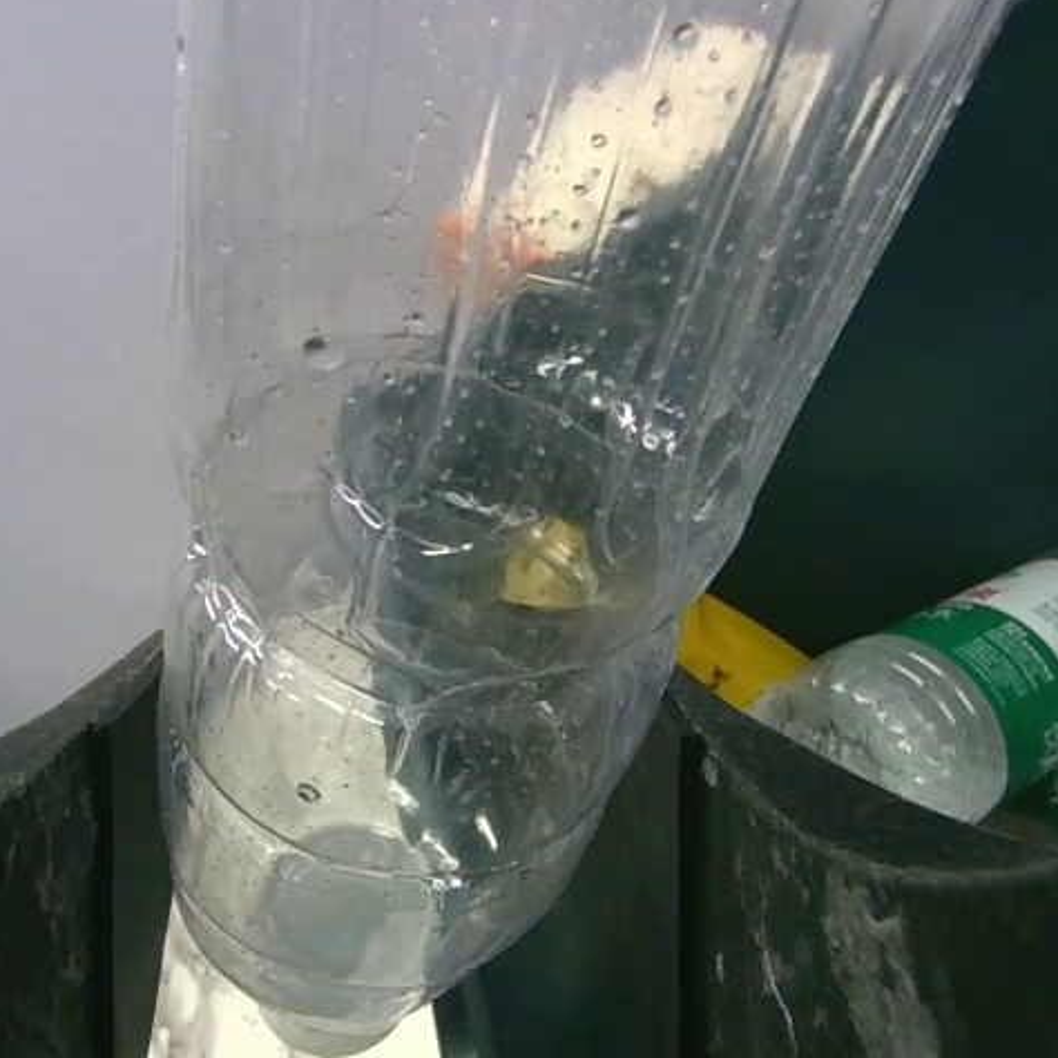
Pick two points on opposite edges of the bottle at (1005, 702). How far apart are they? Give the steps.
True size ≈ 6.2 cm
Endpoints: (958, 596), (1039, 778)
Size in pixels = √((1039 - 958)² + (778 - 596)²) = 199 px
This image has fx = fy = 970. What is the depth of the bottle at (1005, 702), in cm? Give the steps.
Distance = focal length × true size / size in pixels = 970 × 6.2 / 199 = 30.2 cm
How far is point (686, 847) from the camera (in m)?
0.098
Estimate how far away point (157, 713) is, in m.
0.120
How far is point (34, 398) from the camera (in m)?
0.648
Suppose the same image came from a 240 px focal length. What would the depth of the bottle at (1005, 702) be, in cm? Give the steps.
Distance = focal length × true size / size in pixels = 240 × 6.2 / 199 = 7.5 cm
